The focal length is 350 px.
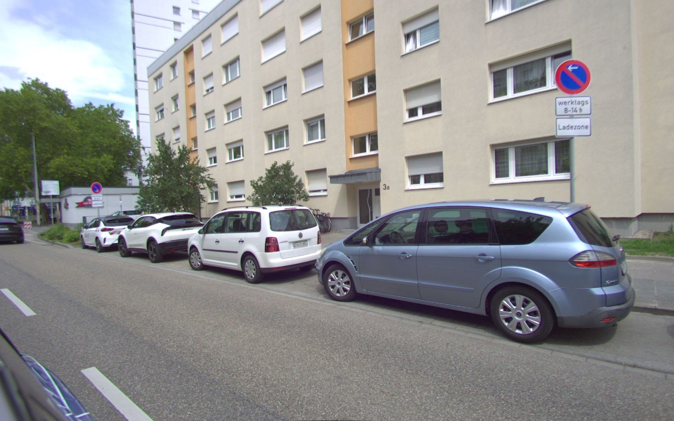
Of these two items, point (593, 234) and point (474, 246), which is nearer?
point (593, 234)

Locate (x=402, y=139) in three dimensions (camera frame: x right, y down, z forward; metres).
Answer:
(2.99, -2.86, 14.79)

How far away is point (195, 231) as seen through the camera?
9388 millimetres

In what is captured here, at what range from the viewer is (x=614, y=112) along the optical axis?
9894 mm

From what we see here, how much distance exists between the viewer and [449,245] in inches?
178

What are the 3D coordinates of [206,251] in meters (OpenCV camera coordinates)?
(-3.17, 1.03, 8.90)

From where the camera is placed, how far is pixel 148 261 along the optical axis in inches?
410

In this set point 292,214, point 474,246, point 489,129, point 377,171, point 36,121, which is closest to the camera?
point 474,246

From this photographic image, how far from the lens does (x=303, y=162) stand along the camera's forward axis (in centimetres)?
1940

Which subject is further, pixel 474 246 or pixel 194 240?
pixel 194 240

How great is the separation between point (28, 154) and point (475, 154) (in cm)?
5164

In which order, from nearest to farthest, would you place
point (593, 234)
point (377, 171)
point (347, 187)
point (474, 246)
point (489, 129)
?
point (593, 234)
point (474, 246)
point (489, 129)
point (377, 171)
point (347, 187)

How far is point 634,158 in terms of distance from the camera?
9625mm

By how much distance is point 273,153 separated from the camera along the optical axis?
21.3m

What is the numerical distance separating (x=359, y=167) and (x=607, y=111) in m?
9.55

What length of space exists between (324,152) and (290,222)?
11.2m

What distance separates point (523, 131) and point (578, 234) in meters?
9.09

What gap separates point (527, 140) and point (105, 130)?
57.8 meters

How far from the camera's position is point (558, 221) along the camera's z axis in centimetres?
384

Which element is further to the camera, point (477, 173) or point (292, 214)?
point (477, 173)

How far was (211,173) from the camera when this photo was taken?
27.0 metres

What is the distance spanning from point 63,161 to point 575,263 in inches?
2114

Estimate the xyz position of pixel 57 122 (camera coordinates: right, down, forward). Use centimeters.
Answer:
(-3480, -1074, 4442)
